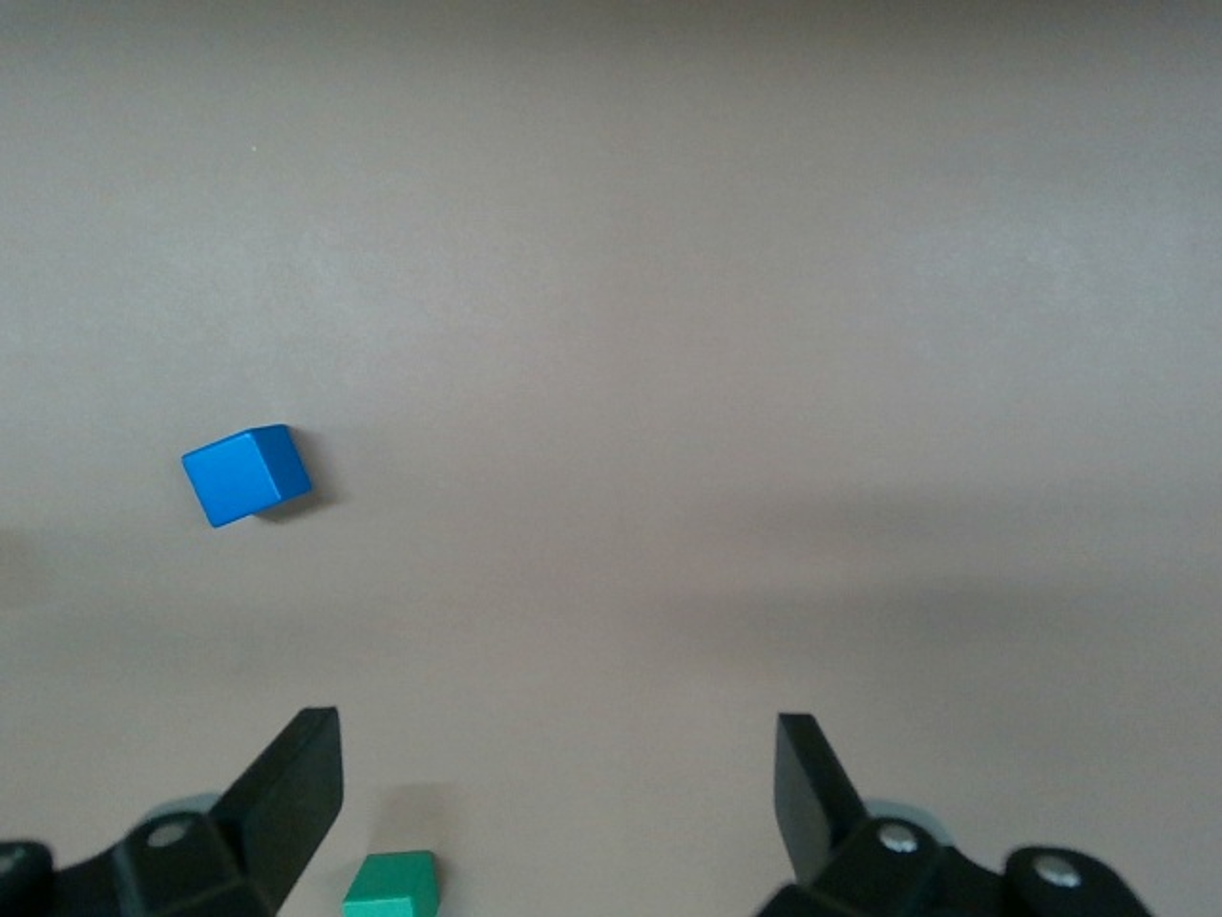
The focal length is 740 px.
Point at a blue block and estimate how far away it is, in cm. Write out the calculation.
Pixel: (249, 472)
Edge pixels: (232, 437), (261, 509)
Span in pixels = sqrt((261 - 232)^2 + (509 - 437)^2) = 78 px
Actual span ≈ 4.8 cm
Depth = focal length * actual span / span in pixels = 740 * 4.8 / 78 = 45.5 cm
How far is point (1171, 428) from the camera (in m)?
0.504
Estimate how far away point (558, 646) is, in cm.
52.2
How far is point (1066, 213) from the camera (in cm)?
48.8
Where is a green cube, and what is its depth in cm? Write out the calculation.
Pixel: (396, 883)
Edge pixels: (352, 883), (436, 883)
Span in pixels = 436 - 352 = 84 px
Actual span ≈ 5.7 cm
Depth = focal length * actual span / span in pixels = 740 * 5.7 / 84 = 50.2 cm
